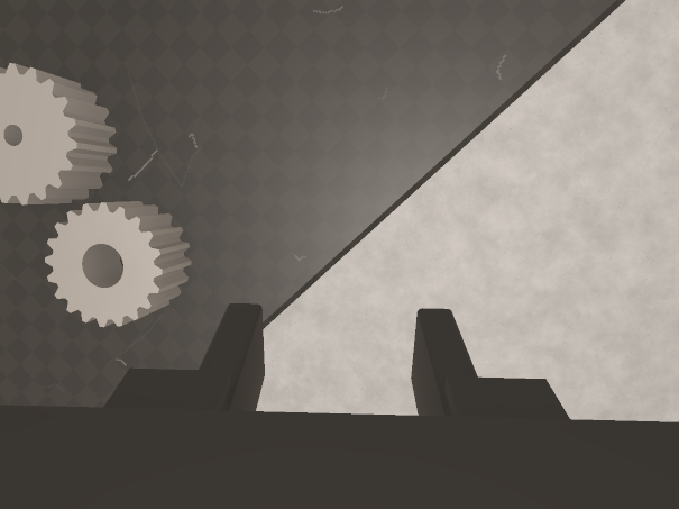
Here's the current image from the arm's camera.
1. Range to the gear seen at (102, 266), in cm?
18.0 cm
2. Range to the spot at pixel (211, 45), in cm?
17.6 cm
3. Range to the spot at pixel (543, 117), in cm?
98.7 cm
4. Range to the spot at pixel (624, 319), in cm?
101.4 cm
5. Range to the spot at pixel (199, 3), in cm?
17.5 cm
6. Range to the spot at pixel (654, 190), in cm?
97.6 cm
